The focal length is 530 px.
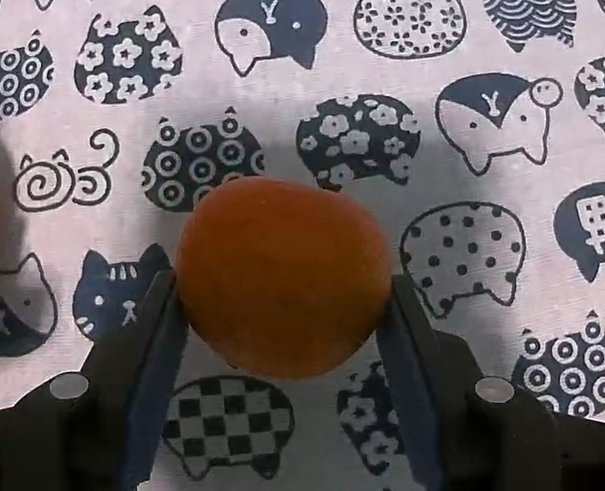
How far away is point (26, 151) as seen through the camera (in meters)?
0.171

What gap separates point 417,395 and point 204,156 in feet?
0.381

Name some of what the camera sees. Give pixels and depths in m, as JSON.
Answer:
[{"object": "smaller orange", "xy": [284, 276], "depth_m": 0.097}, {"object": "cat-print tablecloth", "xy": [475, 14], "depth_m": 0.174}]

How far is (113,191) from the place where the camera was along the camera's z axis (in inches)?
6.73

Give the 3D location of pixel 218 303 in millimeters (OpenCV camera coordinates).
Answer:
(-16, 11, 100)

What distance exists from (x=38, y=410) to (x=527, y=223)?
0.490 ft

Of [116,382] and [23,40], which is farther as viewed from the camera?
[23,40]

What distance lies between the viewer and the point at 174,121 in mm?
173

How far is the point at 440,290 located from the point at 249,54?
0.102 meters

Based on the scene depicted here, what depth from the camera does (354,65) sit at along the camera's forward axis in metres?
0.174

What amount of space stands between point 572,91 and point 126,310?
171mm

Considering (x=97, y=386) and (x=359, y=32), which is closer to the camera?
(x=97, y=386)

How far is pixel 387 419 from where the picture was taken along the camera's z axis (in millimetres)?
155

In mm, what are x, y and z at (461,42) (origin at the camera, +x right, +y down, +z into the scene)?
(58, -71, 174)

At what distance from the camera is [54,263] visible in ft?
0.545

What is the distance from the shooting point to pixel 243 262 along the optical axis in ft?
0.320

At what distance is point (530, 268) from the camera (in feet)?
0.526

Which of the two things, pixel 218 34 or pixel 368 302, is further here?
pixel 218 34
